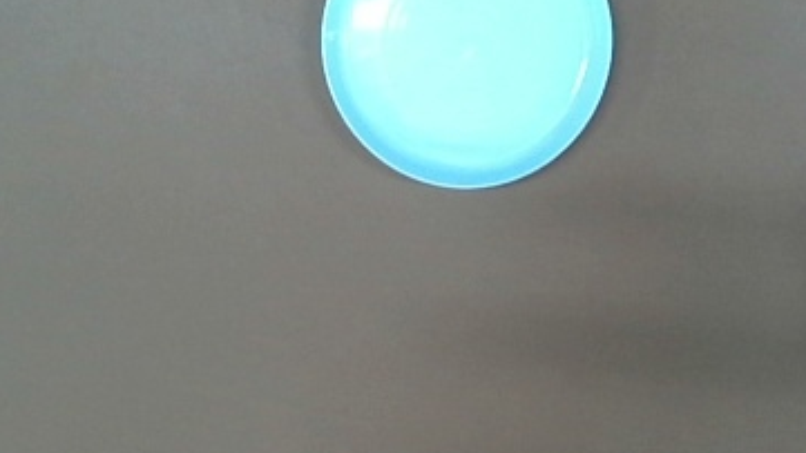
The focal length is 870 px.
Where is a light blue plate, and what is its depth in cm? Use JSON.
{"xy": [465, 36], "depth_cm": 56.1}
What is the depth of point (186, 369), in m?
0.61
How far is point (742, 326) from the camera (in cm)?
60.5
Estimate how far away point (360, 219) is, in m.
0.59
